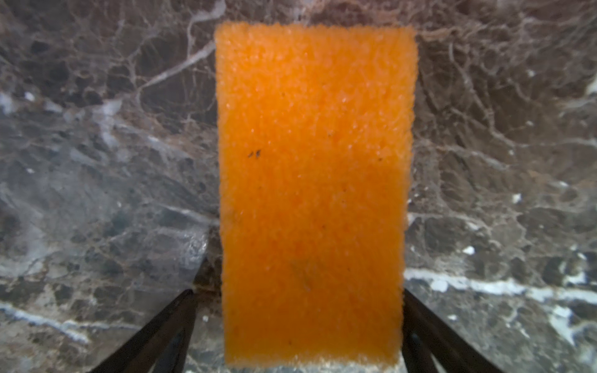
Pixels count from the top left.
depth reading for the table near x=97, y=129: 9.1 centimeters
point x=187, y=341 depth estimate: 8.9 centimeters
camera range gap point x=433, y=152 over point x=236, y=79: 2.4 centimeters
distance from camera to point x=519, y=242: 9.9 centimeters
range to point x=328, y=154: 7.3 centimeters
